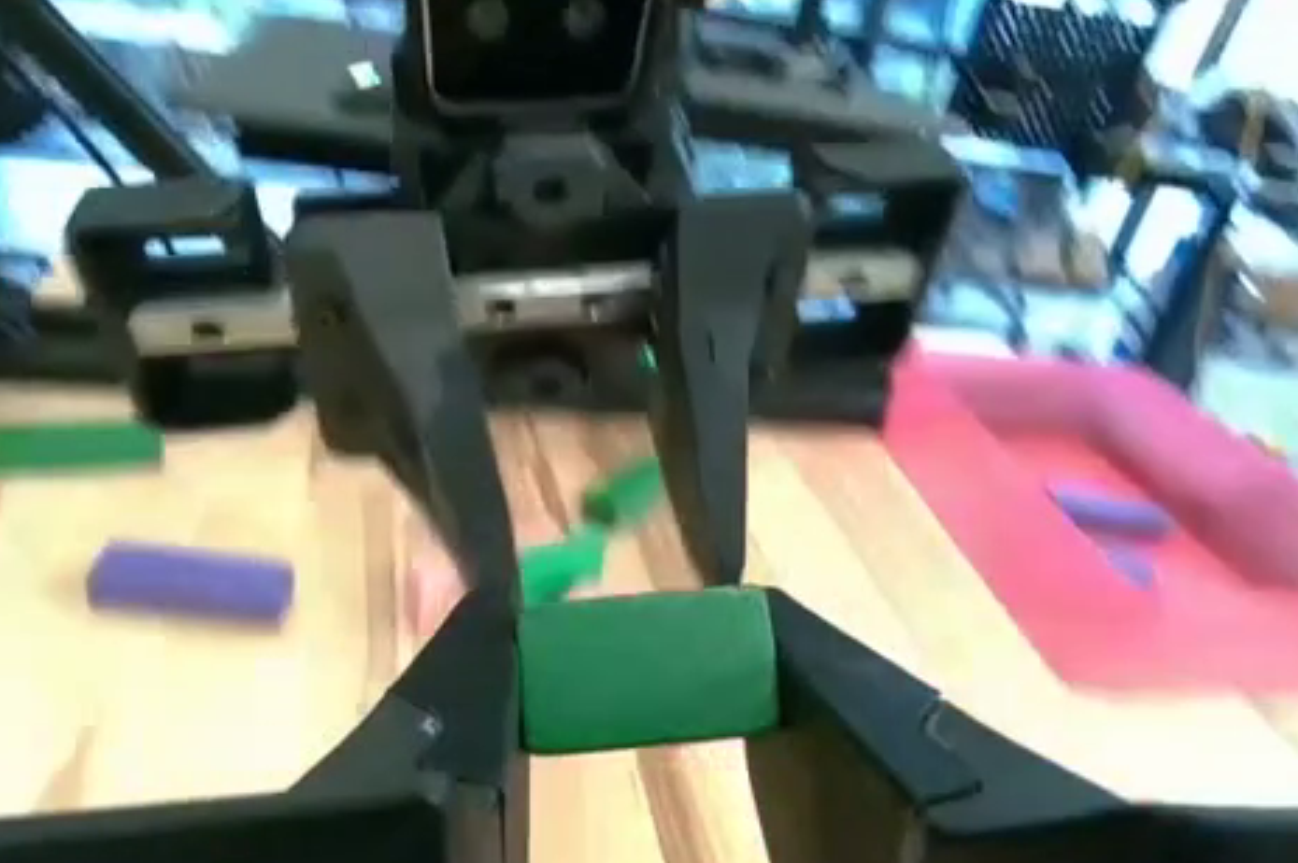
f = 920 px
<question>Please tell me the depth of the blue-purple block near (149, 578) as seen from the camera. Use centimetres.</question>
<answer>36.2</answer>
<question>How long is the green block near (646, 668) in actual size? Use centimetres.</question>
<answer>2.4</answer>
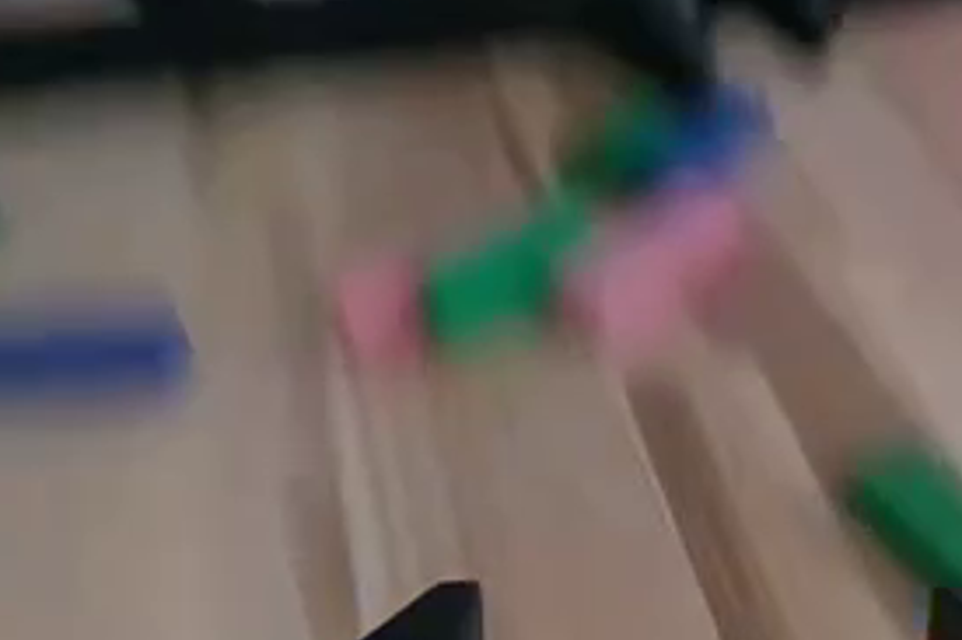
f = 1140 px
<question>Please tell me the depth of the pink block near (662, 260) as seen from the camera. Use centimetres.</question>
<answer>37.9</answer>
